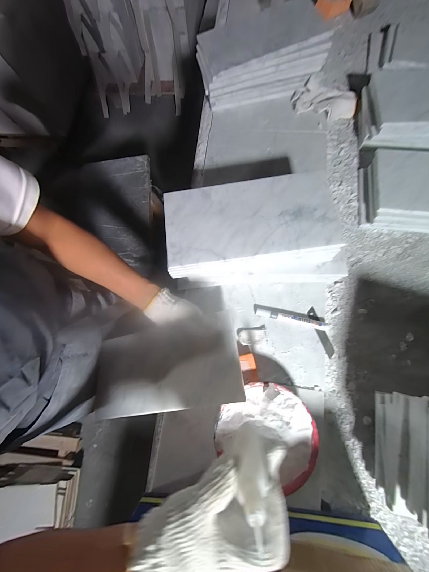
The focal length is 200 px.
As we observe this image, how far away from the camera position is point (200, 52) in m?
0.544

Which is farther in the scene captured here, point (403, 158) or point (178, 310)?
point (403, 158)

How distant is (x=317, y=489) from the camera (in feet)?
1.178

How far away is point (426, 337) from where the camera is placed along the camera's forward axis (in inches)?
15.99

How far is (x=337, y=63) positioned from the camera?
0.573 metres

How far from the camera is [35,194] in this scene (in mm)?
254

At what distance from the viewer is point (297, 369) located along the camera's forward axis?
396 mm

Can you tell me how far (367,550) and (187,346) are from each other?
39.1cm

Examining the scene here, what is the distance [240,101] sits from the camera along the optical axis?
0.548 metres

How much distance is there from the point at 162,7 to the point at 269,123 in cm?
148.1

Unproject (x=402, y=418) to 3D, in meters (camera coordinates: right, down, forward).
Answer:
(0.301, 0.211, 0.318)

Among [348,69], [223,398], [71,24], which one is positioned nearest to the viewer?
[223,398]

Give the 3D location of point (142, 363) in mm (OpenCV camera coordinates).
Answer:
(-138, 149, 383)

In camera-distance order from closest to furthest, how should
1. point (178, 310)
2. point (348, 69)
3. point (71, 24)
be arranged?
point (178, 310)
point (348, 69)
point (71, 24)

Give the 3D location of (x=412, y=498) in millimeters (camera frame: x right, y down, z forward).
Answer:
(276, 297, 279)

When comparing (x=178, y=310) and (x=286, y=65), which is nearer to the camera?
(x=178, y=310)

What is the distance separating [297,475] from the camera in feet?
1.037

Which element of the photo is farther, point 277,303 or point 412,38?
point 412,38

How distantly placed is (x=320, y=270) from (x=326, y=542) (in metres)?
0.418

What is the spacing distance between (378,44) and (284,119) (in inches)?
15.29

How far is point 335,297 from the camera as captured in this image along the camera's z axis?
43.4 centimetres

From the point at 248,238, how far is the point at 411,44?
732 millimetres

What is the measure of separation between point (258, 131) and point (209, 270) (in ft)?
1.435
